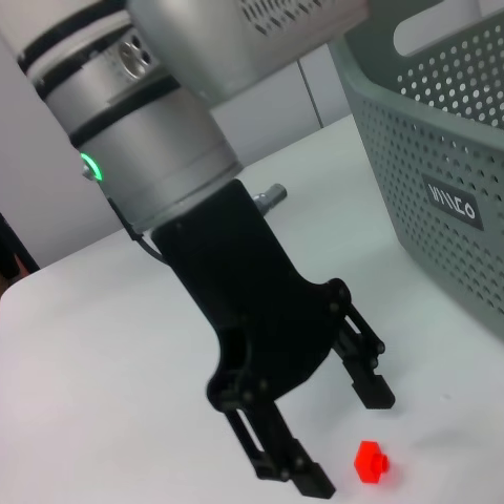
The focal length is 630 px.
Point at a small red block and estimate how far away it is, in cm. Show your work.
Location: (371, 461)
Endpoints: (355, 460), (390, 464)
Apparent span = sqrt((390 - 355)^2 + (464 - 460)^2) = 35 px
True span: about 2.0 cm
Distance from the camera = focal length * true span / apparent span = 630 * 2.0 / 35 = 36.0 cm
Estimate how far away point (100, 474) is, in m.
0.42
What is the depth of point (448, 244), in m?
0.38
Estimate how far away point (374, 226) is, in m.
0.56
